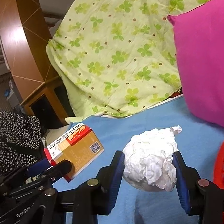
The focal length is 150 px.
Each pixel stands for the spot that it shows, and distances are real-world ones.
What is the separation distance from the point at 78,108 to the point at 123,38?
0.68m

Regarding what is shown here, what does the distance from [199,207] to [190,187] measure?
0.01 meters

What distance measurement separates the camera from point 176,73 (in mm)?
822

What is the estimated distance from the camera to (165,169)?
0.10 m

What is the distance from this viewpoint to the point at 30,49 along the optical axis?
1010 millimetres

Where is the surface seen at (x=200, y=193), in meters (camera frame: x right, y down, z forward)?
(0.046, 0.046, 0.062)

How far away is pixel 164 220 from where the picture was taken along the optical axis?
220mm

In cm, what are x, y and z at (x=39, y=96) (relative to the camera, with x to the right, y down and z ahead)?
(-62.0, -12.7, 114.5)

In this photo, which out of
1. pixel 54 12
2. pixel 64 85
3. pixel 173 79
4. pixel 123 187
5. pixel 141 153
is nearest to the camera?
pixel 141 153

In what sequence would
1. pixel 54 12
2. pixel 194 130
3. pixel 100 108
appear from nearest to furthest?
pixel 194 130 → pixel 100 108 → pixel 54 12

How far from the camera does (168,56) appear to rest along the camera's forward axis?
32.25 inches

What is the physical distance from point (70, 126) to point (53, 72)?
57.4 centimetres

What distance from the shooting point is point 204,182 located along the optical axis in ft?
0.21

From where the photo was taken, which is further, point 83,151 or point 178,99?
point 178,99

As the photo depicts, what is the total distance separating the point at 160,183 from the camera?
0.09 meters

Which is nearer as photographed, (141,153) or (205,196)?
(205,196)

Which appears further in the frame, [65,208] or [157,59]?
[157,59]

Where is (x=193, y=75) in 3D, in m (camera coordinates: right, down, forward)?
(0.220, -0.106, 0.356)

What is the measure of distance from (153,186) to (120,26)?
106.9 cm

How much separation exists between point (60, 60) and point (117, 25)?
530 mm

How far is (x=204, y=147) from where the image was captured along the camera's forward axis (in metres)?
0.33

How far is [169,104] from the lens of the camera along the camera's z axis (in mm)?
702

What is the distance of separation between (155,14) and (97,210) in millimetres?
857
